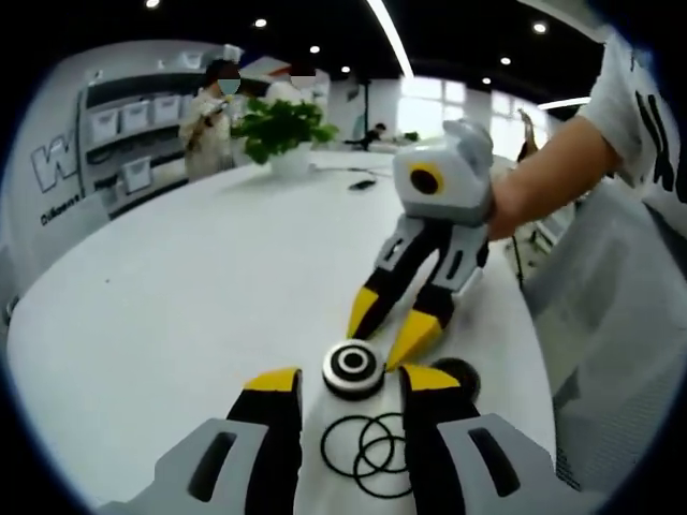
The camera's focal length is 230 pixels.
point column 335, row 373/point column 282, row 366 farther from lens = point column 282, row 366
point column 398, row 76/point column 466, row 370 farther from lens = point column 398, row 76
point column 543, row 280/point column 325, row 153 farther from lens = point column 325, row 153
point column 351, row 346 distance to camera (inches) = 6.1
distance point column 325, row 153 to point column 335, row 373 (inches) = 60.1
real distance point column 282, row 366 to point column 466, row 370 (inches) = 5.3
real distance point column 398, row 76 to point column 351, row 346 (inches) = 212.1
